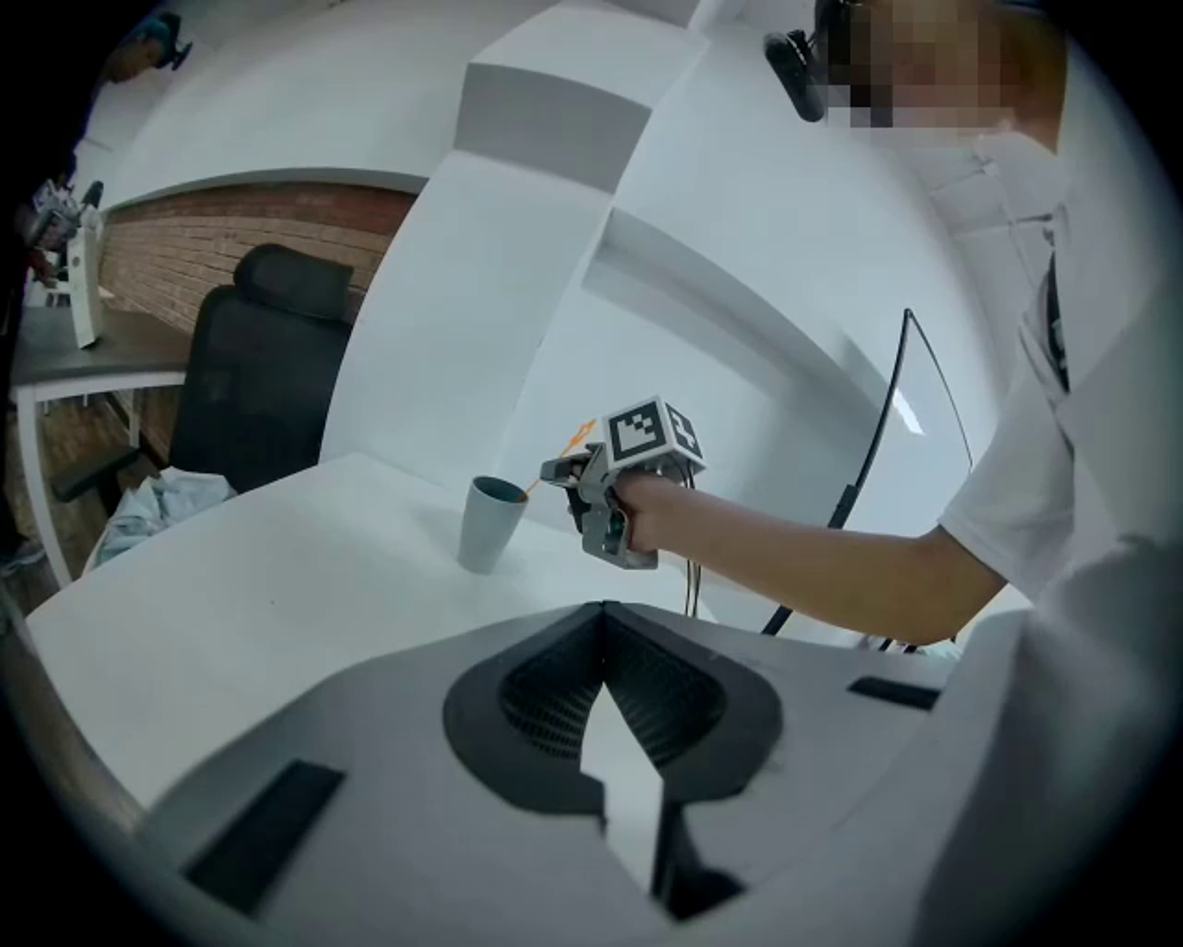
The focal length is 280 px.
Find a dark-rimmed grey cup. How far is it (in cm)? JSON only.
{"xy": [492, 524], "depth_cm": 33.8}
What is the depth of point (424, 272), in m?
0.449
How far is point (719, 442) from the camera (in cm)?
81.9
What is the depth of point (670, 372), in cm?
75.1
